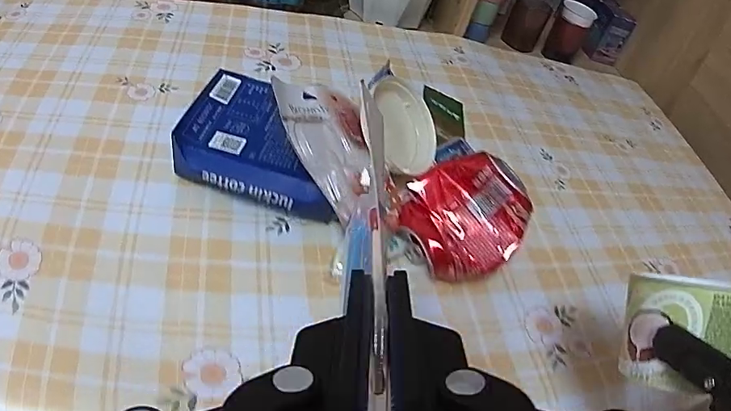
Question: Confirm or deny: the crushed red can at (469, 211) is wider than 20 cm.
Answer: no

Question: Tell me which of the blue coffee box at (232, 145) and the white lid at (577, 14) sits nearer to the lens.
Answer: the blue coffee box

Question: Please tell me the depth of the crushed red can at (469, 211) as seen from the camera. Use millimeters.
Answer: roughly 397 mm

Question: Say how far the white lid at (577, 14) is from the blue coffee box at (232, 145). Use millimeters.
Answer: roughly 679 mm

